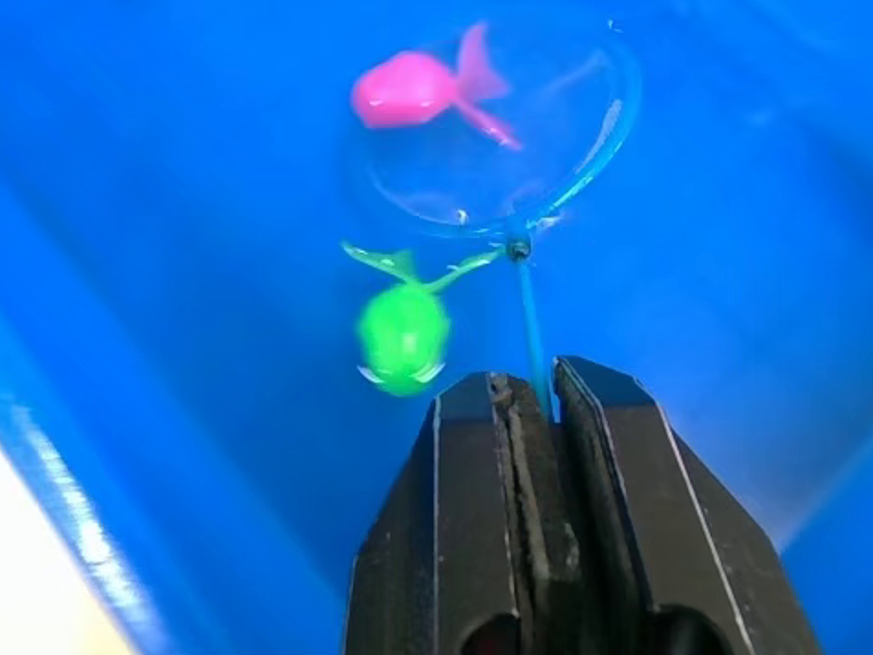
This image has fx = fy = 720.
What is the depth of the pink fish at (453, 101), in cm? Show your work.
Actual size ≈ 3.2 cm
Edges: (383, 127), (506, 83)
Size in pixels = √((506 − 383)² + (127 − 83)²) = 131 px
Depth = focal length × actual size ÷ size in pixels = 720 × 3.2 ÷ 131 = 17.6 cm
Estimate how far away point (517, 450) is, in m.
0.073
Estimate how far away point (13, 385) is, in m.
0.099
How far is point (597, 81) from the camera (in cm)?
17.6
